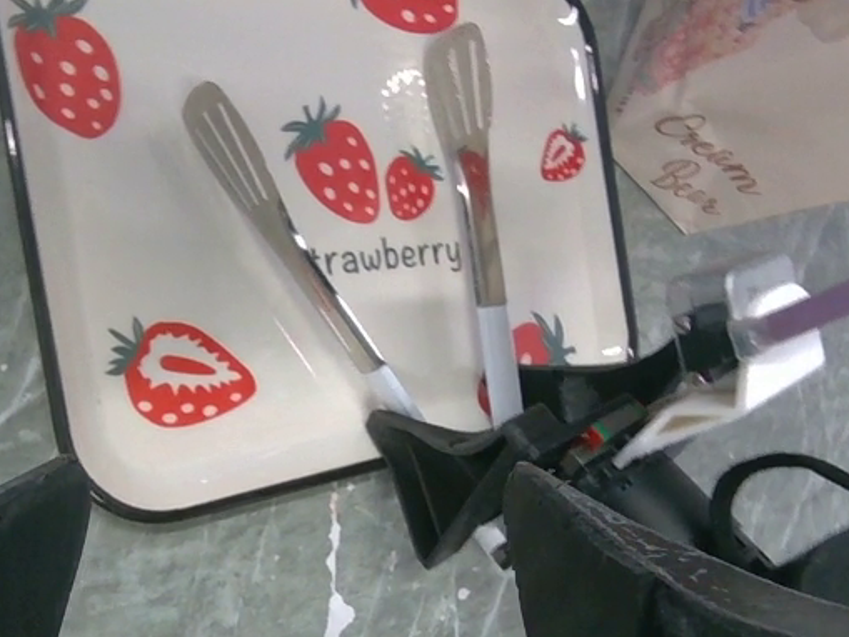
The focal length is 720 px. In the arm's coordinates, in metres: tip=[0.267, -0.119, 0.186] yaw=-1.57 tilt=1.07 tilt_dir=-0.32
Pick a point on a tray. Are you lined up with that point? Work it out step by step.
Tray: pixel (207, 392)
Spot straight below the gripper: (91, 458)
Gap right in the image ≈ 0.049 m
Gap up in the image ≈ 0.030 m
Image right, in the arm's axes = (cos(yaw), sin(yaw)) = (cos(-1.57), sin(-1.57)) = (0.001, -1.000)
Image up, in the arm's axes = (-sin(yaw), cos(yaw)) = (1.000, 0.001)
Move = gap right * image right + gap up * image up = 0.049 * (0.001, -1.000) + 0.030 * (1.000, 0.001) = (0.030, -0.049) m
New position = tip + move = (0.267, -0.119) + (0.030, -0.049) = (0.297, -0.168) m
Distance to move = sqrt(0.030^2 + (-0.049)^2) = 0.057 m
Lined up (within 0.02 m)? 0.057 >= 0.02, so no
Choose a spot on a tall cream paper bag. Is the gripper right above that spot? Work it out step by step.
Tall cream paper bag: pixel (811, 92)
Spot straight below the gripper: (91, 458)
Gap right in the image ≈ 0.331 m
Gap up in the image ≈ 0.196 m
Image right, in the arm's axes = (cos(yaw), sin(yaw)) = (cos(-1.57), sin(-1.57)) = (0.001, -1.000)
Image up, in the arm's axes = (-sin(yaw), cos(yaw)) = (1.000, 0.001)
Move = gap right * image right + gap up * image up = 0.331 * (0.001, -1.000) + 0.196 * (1.000, 0.001) = (0.196, -0.331) m
New position = tip + move = (0.267, -0.119) + (0.196, -0.331) = (0.463, -0.450) m
Distance to move = sqrt(0.196^2 + (-0.331)^2) = 0.385 m
Lined up (within 0.02 m)? 0.385 >= 0.02, so no
